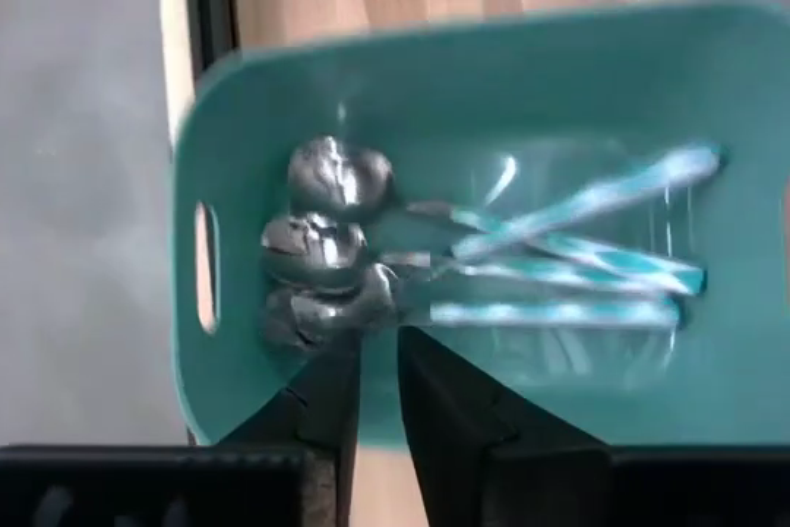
Would going 0.04 meters forward take the gripper's fingertips beyond the light blue patterned handle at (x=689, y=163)?
[A] Yes
[B] No
B
With the teal bin at (x=527, y=103) as reference, choose right or left: where is the light blue patterned handle in the image?
[A] right
[B] left
A
